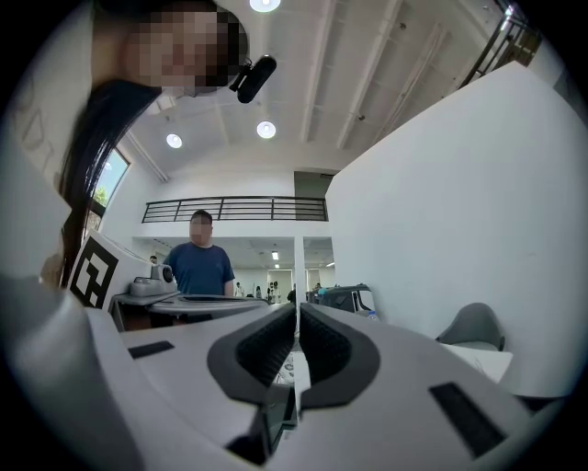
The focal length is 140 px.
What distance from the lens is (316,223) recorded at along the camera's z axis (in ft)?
11.076

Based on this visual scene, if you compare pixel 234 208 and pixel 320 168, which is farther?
pixel 320 168

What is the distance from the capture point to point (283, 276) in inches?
234.99

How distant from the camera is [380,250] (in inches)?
63.19

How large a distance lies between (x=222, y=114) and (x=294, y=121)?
220.8 cm

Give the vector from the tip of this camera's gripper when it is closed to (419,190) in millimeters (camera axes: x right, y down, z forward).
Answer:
(1165, -481, 932)

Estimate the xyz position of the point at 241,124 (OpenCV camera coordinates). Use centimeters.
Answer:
(-176.3, -347.7, 349.2)

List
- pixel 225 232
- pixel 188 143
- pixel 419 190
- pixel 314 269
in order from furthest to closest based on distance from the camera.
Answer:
pixel 314 269 → pixel 188 143 → pixel 225 232 → pixel 419 190

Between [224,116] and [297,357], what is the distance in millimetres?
5399

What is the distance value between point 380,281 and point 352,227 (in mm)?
1054

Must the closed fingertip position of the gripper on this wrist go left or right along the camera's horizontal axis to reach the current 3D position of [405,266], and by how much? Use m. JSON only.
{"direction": "right", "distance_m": 1.122}

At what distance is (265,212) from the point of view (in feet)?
11.548

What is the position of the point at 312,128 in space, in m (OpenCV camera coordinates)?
(0.501, -3.533, 3.893)

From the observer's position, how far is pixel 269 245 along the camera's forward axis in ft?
12.183

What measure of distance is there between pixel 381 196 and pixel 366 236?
2.047 feet

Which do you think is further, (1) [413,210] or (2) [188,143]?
(2) [188,143]

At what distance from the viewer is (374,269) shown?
5.596ft

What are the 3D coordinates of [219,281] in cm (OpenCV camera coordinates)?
(-68.5, 39.5, 109.0)

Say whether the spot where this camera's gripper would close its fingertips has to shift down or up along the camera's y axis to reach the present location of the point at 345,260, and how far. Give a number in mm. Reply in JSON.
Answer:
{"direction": "down", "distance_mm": 419}

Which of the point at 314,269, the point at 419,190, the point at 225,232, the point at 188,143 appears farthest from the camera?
the point at 314,269

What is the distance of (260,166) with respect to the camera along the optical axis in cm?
388.3

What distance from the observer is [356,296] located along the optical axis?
4.812ft

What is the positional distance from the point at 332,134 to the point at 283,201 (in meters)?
3.011

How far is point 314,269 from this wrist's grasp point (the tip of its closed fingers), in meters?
6.674

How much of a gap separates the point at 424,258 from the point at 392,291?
558 millimetres

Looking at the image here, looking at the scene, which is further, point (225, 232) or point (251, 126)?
point (251, 126)

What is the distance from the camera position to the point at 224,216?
11.004 feet
